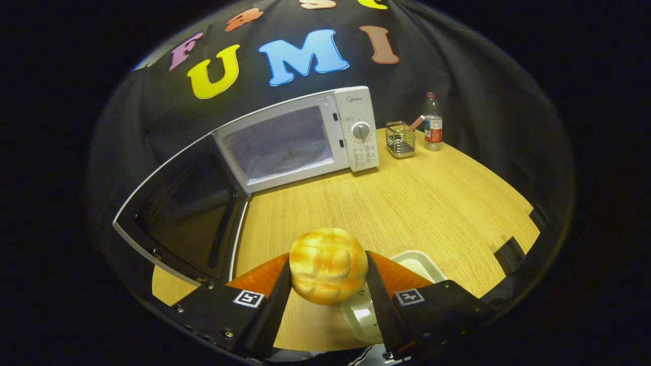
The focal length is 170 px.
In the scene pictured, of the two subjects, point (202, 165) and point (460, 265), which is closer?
point (460, 265)

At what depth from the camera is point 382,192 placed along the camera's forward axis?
36.3cm

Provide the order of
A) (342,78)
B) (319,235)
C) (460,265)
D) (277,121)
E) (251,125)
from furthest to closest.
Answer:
(342,78) > (277,121) > (251,125) > (460,265) > (319,235)

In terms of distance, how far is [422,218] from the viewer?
28.5 cm

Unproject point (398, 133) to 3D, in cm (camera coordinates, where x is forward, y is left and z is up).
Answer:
(40.7, -19.0, 17.7)

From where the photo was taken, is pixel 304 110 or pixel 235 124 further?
pixel 304 110

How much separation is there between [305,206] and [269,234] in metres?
0.109

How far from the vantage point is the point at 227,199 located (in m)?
0.351

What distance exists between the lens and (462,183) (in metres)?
0.321

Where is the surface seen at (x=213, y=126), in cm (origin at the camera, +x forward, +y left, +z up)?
(60.2, 55.9, 35.0)

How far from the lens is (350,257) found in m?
0.115

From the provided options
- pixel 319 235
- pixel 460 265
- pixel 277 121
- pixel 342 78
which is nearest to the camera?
pixel 319 235

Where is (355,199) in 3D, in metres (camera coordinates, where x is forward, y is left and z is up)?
(0.364, -0.056, -0.025)

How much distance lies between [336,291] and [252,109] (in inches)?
31.05

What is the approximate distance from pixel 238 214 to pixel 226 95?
62.9 cm

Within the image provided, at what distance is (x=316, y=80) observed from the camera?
1.818ft

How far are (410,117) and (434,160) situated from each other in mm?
423

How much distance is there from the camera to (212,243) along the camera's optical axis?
24.2 cm

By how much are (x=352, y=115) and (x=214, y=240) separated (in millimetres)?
409

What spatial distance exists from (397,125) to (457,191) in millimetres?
307

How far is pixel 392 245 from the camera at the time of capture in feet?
0.844

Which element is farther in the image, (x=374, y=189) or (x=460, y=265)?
(x=374, y=189)

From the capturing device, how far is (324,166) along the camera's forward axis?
44.3 centimetres
